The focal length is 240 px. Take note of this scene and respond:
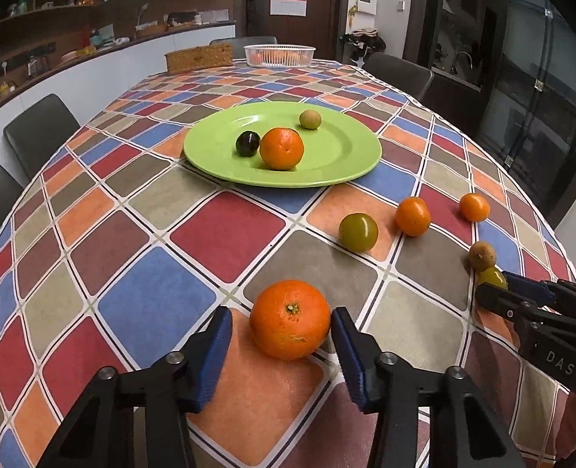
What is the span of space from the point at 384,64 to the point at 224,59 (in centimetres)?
58.0

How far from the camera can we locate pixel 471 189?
25.1 centimetres

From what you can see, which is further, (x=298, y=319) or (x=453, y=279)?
(x=453, y=279)

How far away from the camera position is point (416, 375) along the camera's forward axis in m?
0.067

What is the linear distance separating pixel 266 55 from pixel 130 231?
77.6 cm

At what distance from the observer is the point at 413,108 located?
1.563 feet

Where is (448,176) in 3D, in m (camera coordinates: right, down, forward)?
(0.211, -0.079, 0.264)

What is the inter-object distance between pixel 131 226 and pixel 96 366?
0.388 feet

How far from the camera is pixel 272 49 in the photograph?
0.612m

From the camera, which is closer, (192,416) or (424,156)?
(192,416)

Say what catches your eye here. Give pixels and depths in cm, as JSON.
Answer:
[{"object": "large orange", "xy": [290, 324], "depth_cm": 10.2}, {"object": "checkered tablecloth", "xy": [145, 298], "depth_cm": 13.5}, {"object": "woven box", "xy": [199, 57], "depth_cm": 68.6}, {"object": "dark round fruit", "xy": [247, 143], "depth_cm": 22.9}, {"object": "white plastic basket", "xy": [280, 55], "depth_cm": 66.7}, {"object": "small tan fruit", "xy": [310, 119], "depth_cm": 28.1}]

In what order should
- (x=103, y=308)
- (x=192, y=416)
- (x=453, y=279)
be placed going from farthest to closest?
1. (x=453, y=279)
2. (x=103, y=308)
3. (x=192, y=416)

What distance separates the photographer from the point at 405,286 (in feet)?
0.496

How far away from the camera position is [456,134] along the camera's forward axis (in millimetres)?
398

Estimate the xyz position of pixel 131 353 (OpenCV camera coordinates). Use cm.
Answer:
(-9.2, 6.9, 10.9)

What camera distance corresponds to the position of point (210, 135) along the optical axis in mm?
257

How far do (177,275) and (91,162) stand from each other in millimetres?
282

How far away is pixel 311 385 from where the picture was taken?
0.108 metres
